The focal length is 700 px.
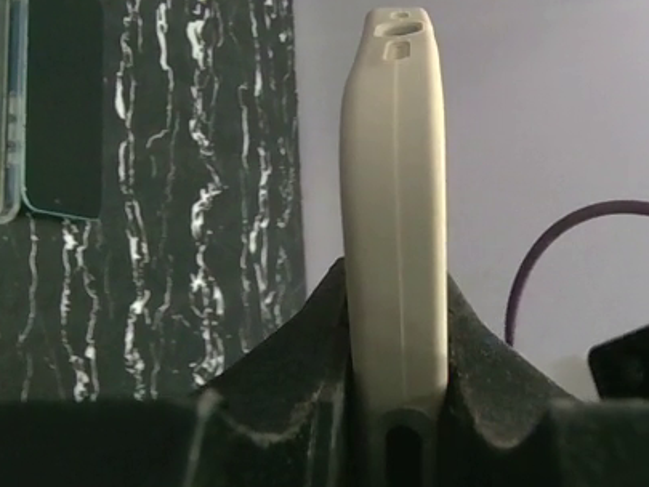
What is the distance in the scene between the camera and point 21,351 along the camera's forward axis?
39.0 centimetres

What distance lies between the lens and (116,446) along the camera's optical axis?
0.115 feet

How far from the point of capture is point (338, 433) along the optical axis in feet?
0.269

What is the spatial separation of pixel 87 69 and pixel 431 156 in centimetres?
40.1

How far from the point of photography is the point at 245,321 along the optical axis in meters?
0.653

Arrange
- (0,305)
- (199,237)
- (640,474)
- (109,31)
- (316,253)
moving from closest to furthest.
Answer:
1. (640,474)
2. (0,305)
3. (109,31)
4. (199,237)
5. (316,253)

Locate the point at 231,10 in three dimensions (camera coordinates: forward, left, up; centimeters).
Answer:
(65.2, 8.6, 22.0)

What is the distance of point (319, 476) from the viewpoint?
6.7 cm

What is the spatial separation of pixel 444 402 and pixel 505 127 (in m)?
0.724

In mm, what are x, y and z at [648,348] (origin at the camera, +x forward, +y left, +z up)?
(211, -103, -33)

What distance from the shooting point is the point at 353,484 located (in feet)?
0.311

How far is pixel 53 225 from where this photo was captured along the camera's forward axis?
416mm

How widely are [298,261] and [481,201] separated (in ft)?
0.716

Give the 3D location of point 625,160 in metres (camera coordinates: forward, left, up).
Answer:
(0.722, -0.331, 0.090)

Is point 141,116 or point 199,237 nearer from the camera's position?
point 141,116

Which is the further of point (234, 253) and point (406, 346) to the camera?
point (234, 253)

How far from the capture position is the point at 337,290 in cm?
12.4

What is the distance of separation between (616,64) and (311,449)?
0.765 metres

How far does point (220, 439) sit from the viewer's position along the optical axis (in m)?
0.041

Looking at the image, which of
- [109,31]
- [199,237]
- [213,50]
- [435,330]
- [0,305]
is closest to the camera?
[435,330]

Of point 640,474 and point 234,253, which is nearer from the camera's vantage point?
point 640,474

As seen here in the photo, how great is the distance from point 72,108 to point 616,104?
561mm
